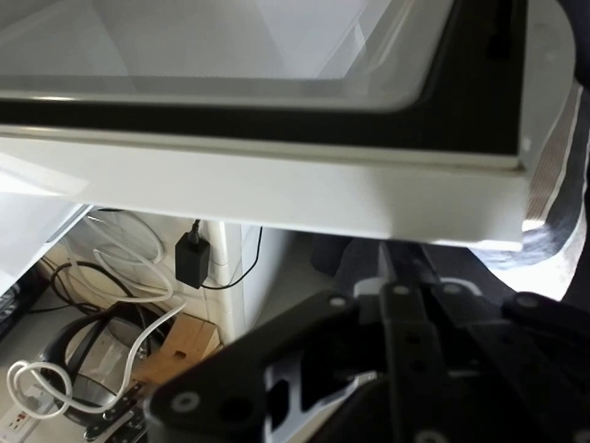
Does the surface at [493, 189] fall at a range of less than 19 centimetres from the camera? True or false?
true
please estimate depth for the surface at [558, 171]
about 66.6 centimetres
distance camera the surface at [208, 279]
about 81.5 centimetres
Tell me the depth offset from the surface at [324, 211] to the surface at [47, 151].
about 3.1 centimetres
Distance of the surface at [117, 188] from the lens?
about 17.8 centimetres
